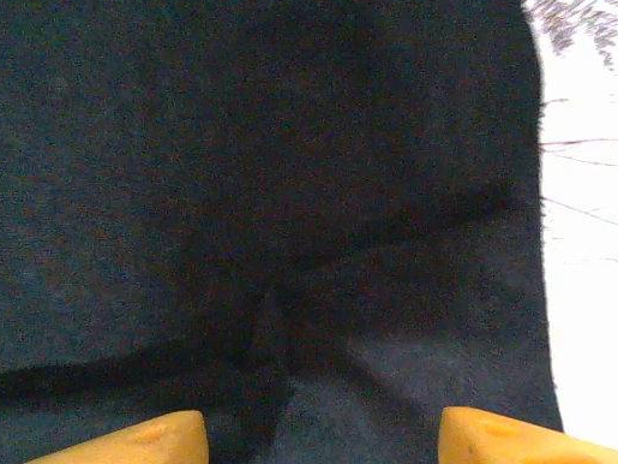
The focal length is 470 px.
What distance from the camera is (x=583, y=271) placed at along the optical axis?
121mm

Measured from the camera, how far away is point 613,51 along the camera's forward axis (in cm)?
11.2

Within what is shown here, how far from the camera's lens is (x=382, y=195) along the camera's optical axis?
111 mm

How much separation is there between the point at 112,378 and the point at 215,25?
8.4 cm

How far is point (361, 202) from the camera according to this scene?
11.0 centimetres

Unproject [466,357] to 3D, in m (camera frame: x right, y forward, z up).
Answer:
(0.041, 0.118, -0.032)

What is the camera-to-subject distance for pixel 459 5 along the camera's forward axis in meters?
0.105

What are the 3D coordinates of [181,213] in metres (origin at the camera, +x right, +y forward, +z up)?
(-0.029, 0.108, 0.004)

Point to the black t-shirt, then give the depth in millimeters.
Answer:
(231, 144), 105 millimeters

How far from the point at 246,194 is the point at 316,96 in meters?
0.027

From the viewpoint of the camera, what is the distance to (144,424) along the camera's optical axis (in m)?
0.082

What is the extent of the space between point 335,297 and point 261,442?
41 millimetres

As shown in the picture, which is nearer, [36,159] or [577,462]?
[577,462]

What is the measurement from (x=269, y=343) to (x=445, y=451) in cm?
4.8

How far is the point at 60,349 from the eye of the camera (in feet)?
0.354

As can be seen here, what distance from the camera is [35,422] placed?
10.9 centimetres
